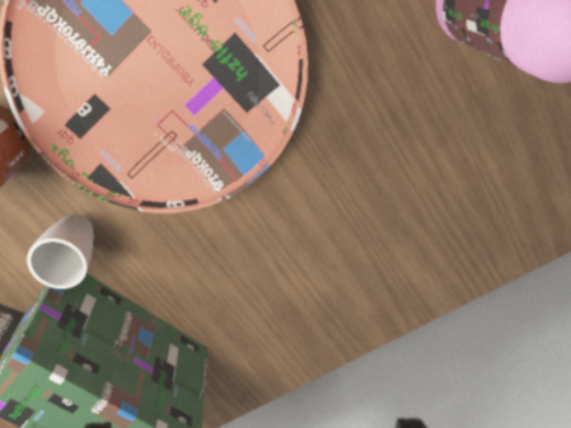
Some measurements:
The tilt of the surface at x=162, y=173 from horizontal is 17°.
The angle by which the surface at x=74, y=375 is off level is 89°.
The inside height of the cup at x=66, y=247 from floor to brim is 2.3 inches.
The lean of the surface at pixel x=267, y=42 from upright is 73°.
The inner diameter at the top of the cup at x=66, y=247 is 1.7 inches.
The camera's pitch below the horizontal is 63°.
